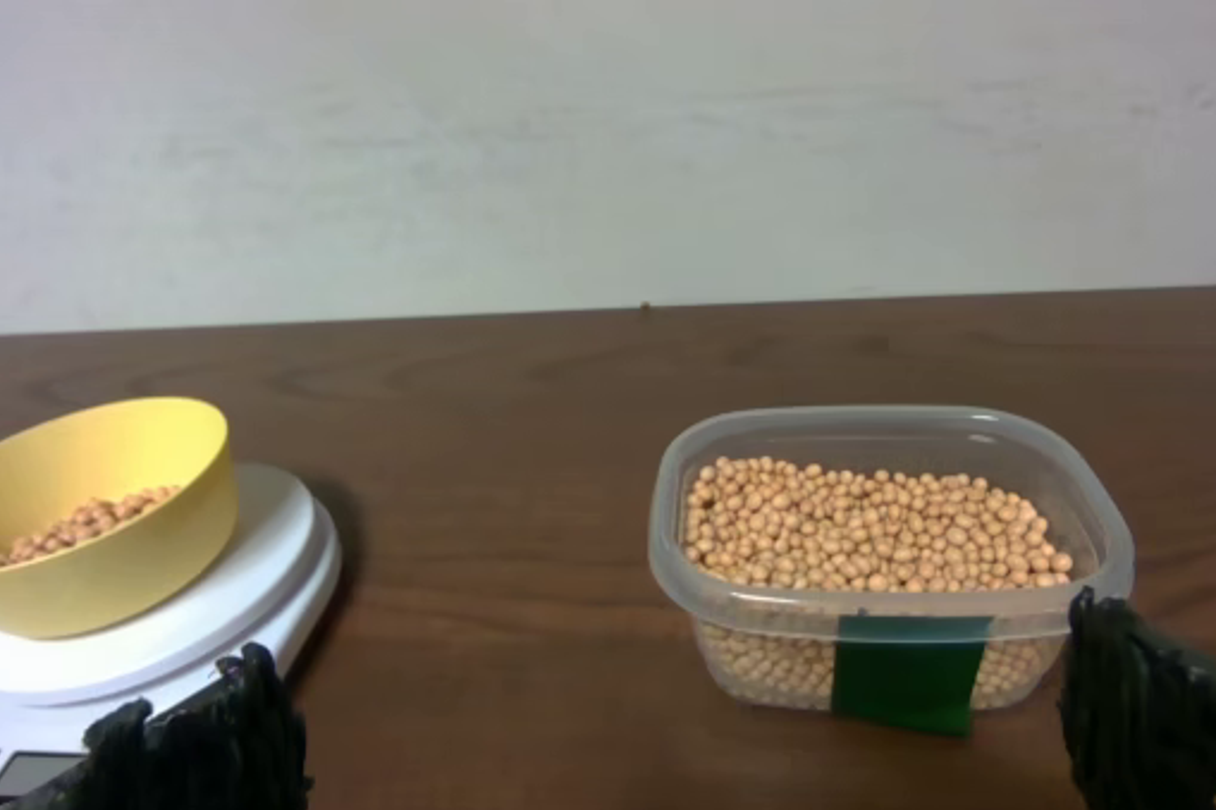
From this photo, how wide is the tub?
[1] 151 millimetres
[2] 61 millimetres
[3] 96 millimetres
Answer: 1
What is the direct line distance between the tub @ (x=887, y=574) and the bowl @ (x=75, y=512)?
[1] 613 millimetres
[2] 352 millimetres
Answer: 2
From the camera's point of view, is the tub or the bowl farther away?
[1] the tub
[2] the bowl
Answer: 2
